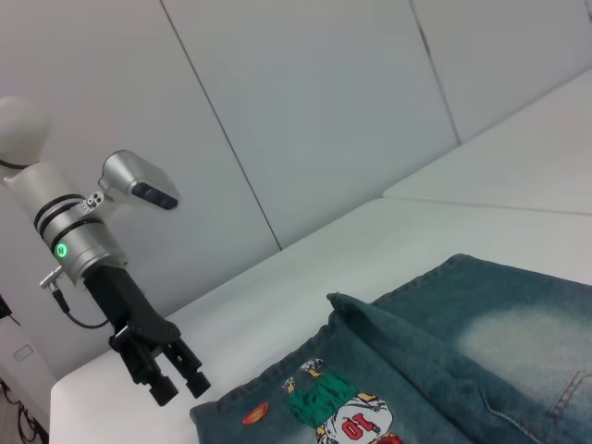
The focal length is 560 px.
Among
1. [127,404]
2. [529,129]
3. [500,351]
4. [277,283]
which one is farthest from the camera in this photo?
[529,129]

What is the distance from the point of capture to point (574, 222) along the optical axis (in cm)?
59.5

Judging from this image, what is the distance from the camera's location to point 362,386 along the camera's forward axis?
48.4 centimetres

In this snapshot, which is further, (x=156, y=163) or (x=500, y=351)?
(x=156, y=163)

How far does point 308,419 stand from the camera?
476mm

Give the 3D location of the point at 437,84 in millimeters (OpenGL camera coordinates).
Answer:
(245, 248, -1012)

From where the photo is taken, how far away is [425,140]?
3.354 ft

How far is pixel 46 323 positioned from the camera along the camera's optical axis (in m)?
0.842

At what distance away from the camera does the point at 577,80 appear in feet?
3.609

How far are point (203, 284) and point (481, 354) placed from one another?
552mm

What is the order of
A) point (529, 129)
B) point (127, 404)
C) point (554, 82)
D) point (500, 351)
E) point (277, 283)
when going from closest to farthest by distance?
1. point (500, 351)
2. point (127, 404)
3. point (277, 283)
4. point (529, 129)
5. point (554, 82)

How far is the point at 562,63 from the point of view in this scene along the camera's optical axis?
1107 mm

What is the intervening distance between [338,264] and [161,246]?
292 millimetres

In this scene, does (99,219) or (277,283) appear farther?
(277,283)

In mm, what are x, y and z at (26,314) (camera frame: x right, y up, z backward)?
(-404, -134, -831)

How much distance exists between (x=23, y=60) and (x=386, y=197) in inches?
23.01

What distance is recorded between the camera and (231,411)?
53.8 cm

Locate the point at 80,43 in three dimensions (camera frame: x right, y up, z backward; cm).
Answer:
(-30.9, 25.2, -79.1)

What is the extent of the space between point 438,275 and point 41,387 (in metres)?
0.987

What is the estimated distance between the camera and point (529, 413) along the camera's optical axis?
36.0 centimetres

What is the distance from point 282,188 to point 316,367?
1.468 ft

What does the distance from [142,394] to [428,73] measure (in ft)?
2.325
